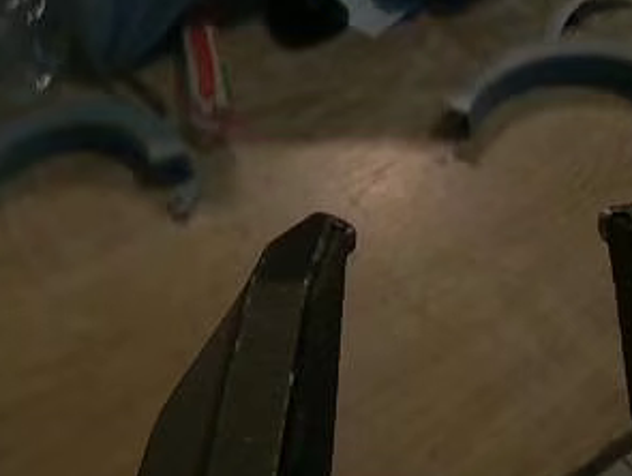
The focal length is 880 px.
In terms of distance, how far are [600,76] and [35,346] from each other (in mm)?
147

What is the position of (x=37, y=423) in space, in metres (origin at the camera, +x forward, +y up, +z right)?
(0.177, -0.034, -0.052)

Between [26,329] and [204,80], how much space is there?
8.0cm

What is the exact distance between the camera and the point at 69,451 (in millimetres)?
172

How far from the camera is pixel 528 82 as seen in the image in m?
0.22

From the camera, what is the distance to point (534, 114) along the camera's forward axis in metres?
0.21

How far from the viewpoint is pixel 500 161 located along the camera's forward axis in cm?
20.2

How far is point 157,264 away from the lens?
198 mm

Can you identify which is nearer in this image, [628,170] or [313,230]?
[313,230]

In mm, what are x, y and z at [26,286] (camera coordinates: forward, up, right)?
(199, -10, -61)

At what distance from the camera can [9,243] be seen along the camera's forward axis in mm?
208

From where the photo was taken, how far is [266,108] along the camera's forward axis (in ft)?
0.75

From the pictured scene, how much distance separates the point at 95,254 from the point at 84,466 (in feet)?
0.17

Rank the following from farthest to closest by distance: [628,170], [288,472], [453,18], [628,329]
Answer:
[453,18]
[628,170]
[628,329]
[288,472]

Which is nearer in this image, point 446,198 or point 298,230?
point 298,230

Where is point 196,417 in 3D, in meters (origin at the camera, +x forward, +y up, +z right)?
(0.078, -0.015, -0.010)

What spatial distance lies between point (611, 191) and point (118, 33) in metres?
0.14

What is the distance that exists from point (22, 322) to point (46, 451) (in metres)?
0.03

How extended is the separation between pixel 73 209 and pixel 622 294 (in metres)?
0.14

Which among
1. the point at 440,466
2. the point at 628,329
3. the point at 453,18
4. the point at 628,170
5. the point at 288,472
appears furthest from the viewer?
the point at 453,18

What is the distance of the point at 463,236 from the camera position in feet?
0.62

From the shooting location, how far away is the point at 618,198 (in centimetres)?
18.9

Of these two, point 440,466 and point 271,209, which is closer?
point 440,466
